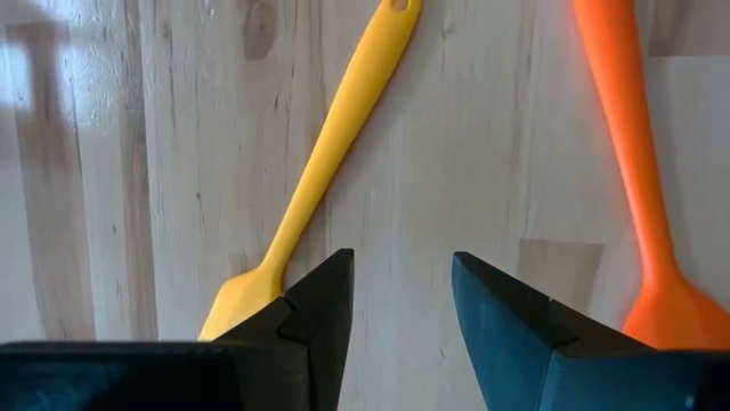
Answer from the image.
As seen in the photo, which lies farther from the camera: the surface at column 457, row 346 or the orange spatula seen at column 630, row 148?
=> surface at column 457, row 346
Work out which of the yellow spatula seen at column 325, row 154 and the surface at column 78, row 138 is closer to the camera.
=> yellow spatula seen at column 325, row 154
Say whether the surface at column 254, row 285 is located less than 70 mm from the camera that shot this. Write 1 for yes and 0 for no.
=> 0
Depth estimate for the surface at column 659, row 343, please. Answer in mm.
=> 137
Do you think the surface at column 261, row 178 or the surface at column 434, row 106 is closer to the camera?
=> surface at column 434, row 106
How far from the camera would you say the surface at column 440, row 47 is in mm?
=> 148
